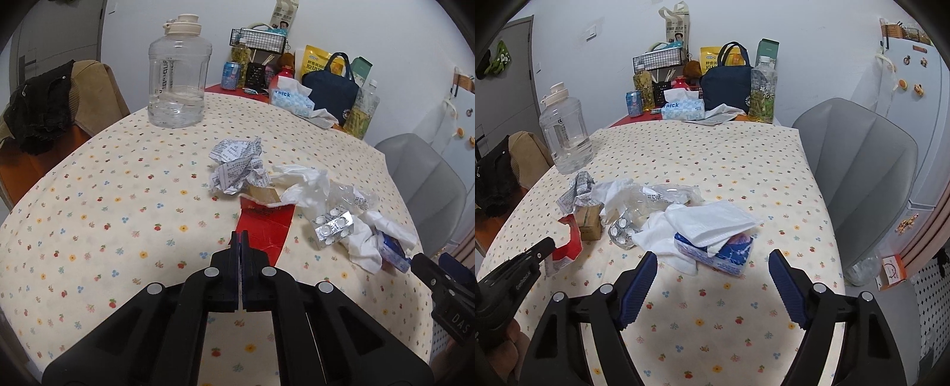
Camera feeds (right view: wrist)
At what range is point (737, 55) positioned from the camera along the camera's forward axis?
22.91 inches

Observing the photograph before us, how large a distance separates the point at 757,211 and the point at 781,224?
4.0 cm

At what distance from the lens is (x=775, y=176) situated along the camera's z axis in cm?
32.0

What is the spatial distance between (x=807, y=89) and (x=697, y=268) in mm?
1055

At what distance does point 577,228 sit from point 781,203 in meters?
0.29

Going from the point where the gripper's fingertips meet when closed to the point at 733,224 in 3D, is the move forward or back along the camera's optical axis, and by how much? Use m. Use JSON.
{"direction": "forward", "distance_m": 0.040}

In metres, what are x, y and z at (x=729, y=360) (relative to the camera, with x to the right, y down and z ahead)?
(0.016, 0.141, 0.118)

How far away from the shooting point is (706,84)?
0.57m

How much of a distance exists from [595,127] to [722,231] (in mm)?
1374

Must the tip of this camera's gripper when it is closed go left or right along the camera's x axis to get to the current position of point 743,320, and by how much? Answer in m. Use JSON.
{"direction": "right", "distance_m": 0.028}

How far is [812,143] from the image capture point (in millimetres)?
549

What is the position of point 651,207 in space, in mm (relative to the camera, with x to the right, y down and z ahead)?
(-71, 5, 206)

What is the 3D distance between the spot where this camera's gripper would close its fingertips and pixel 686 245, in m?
0.05

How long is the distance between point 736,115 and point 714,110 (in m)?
0.08

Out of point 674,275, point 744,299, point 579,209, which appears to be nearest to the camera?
point 744,299

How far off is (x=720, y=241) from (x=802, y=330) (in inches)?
5.01

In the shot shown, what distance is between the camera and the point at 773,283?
17.6 centimetres

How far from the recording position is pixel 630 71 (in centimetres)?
79.2

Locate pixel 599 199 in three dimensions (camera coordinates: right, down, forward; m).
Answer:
(-0.160, -0.005, 0.223)

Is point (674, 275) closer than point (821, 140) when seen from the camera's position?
Yes

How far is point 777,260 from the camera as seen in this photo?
3.86 inches

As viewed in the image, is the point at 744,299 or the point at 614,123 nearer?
the point at 744,299

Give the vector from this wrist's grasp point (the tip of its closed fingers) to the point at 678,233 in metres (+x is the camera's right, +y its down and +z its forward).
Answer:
(-0.034, -0.007, 0.048)

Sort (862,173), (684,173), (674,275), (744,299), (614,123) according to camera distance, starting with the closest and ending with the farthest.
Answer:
1. (744,299)
2. (674,275)
3. (684,173)
4. (862,173)
5. (614,123)

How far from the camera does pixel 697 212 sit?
182 millimetres

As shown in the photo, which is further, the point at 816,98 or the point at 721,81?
the point at 816,98

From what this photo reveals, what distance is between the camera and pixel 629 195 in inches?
8.33
